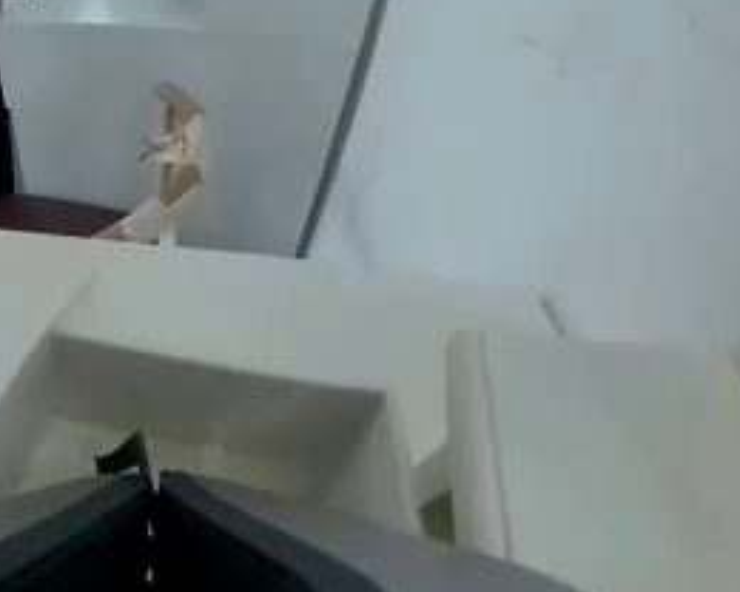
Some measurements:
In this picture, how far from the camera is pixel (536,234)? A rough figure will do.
It's roughly 35 centimeters from the lens.
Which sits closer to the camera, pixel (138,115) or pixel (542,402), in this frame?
I'd say pixel (542,402).
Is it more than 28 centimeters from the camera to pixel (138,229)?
Yes
